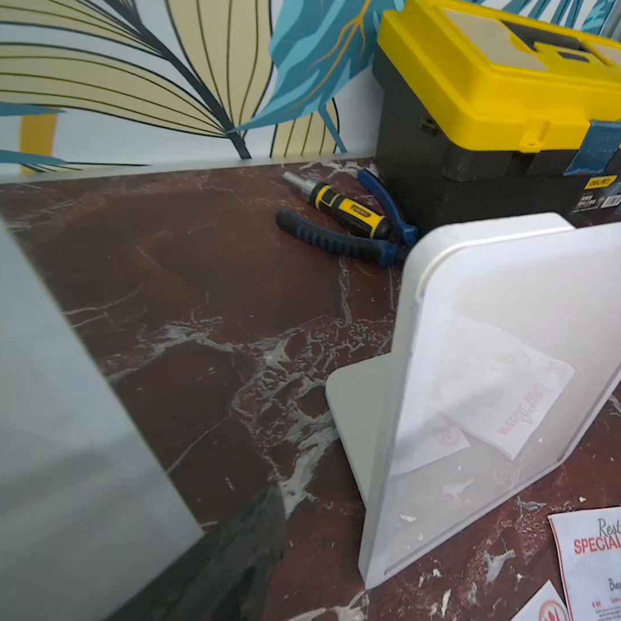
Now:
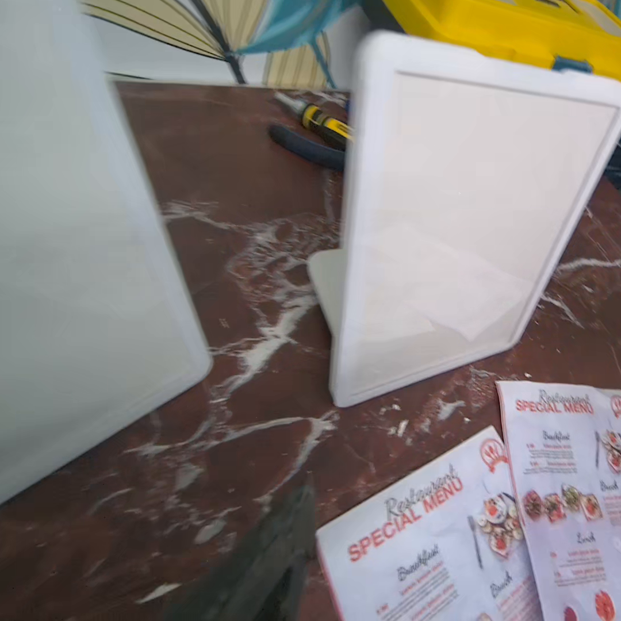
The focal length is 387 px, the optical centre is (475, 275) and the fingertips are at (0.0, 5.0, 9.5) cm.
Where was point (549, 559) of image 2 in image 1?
out of view
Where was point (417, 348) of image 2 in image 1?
[460, 490]
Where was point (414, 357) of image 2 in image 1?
[458, 502]
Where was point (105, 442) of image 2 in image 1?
out of view
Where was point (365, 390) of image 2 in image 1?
[403, 559]
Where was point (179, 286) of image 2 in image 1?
[162, 477]
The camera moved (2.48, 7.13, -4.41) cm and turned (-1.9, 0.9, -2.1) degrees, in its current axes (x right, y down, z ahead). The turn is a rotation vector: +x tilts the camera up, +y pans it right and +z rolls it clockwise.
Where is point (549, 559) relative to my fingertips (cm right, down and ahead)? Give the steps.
Same point in image 1: out of view, so can't triangulate
Depth by eye ≈ 26.5 cm
Right of the camera ≈ 5.1 cm
Down from the camera ≈ 18.2 cm
From the fingertips = (right, down, depth) - fingertips = (5.1, 18.2, 26.5) - (0.0, 5.0, 9.5) = (5.1, 13.2, 17.0) cm
If I closed now, would that point be between the fingertips? no
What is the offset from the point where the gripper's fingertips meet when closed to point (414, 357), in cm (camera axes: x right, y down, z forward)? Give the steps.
Same point in image 1: (458, 502)
Lens distortion: small
With the camera's turn undone = (458, 502) rotated by (1.9, -0.9, 2.1) degrees = (444, 484)
Parallax in y = 484 - 357 = 127 px
Pixels from centre = 484 - 275 = 209 px
Depth = (focal length × move down - pixels from centre × move ahead) / parallax = (387 × 7.13 - 209 × (-4.41)) / 127 = (2759.31 - (-921.69)) / 127 = 3681 / 127 = 29.0 cm
Right of the camera ≈ -4.5 cm
Down from the camera ≈ 5.7 cm
From the fingertips = (right, down, depth) - fingertips = (-4.5, 5.7, 29.0) - (0.0, 5.0, 9.5) = (-4.5, 0.7, 19.5) cm
If I closed now, would that point be between the fingertips? no
